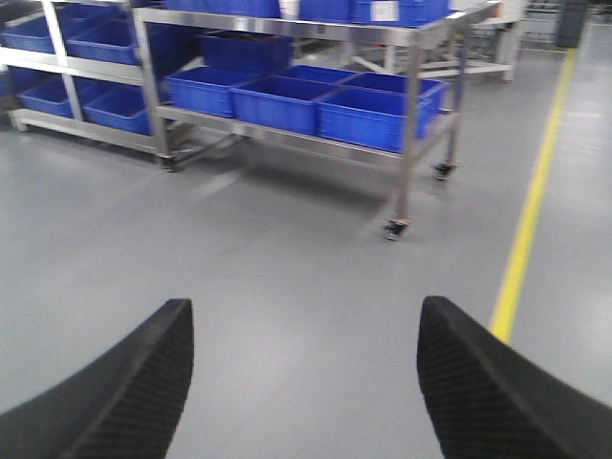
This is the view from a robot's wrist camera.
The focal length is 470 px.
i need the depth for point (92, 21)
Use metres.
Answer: Its depth is about 2.938 m.
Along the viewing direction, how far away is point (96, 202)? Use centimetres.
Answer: Point (96, 202) sits about 246.2 cm away.
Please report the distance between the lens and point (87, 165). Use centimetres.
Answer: Approximately 287.2 cm.
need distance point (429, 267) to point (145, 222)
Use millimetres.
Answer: Just about 1335 mm.
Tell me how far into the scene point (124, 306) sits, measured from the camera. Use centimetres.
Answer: 175.0 cm from the camera.
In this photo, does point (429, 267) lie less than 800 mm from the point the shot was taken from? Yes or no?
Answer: no
